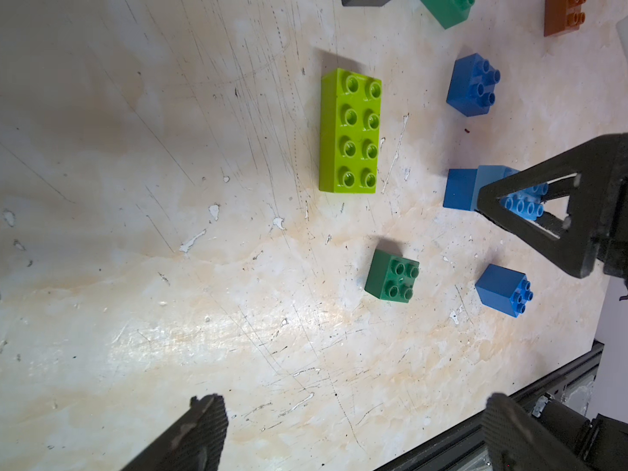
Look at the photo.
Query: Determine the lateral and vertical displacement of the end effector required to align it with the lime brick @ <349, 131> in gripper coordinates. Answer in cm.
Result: Left: 0.1 cm / up: 6.9 cm
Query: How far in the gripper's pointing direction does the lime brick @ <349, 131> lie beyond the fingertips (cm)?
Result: Around 11.6 cm
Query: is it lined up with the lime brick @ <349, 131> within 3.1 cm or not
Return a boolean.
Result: False
